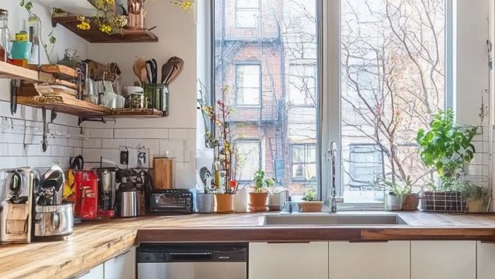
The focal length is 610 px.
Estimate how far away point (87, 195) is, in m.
3.314
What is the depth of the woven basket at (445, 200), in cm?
375.8
